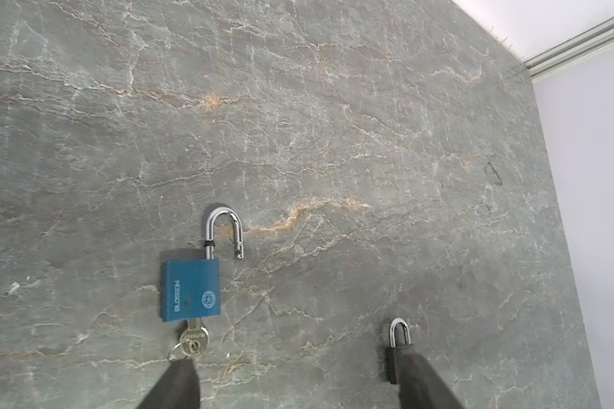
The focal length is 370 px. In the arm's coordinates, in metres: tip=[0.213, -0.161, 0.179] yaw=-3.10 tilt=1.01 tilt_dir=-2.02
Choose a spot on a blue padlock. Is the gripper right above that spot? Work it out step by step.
Blue padlock: at (189, 290)
Spot straight below the gripper: (117, 354)
Gap right in the picture ≈ 0.034 m
Gap up in the picture ≈ 0.034 m
Picture right, in the arm's axes = (cos(yaw), sin(yaw)) = (cos(-3.10), sin(-3.10)) = (-0.999, -0.042)
Picture up, in the arm's axes = (-sin(yaw), cos(yaw)) = (0.042, -0.999)
Move = gap right * picture right + gap up * picture up = 0.034 * (-0.999, -0.042) + 0.034 * (0.042, -0.999) = (-0.033, -0.035) m
Goal = tip + move = (0.213, -0.161) + (-0.033, -0.035) = (0.180, -0.196) m
Distance to move = sqrt((-0.033)^2 + (-0.035)^2) = 0.048 m
Lined up (within 0.02 m)? 0.048 >= 0.02, so no
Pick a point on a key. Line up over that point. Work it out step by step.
Key: at (195, 340)
Spot straight below the gripper: (117, 354)
Gap right in the picture ≈ 0.043 m
Gap up in the picture ≈ 0.006 m
Picture right, in the arm's axes = (cos(yaw), sin(yaw)) = (cos(-3.10), sin(-3.10)) = (-0.999, -0.042)
Picture up, in the arm's axes = (-sin(yaw), cos(yaw)) = (0.042, -0.999)
Move = gap right * picture right + gap up * picture up = 0.043 * (-0.999, -0.042) + 0.006 * (0.042, -0.999) = (-0.043, -0.008) m
Goal = tip + move = (0.213, -0.161) + (-0.043, -0.008) = (0.170, -0.169) m
Distance to move = sqrt((-0.043)^2 + (-0.008)^2) = 0.044 m
Lined up already (within 0.02 m)? 0.044 >= 0.02, so no
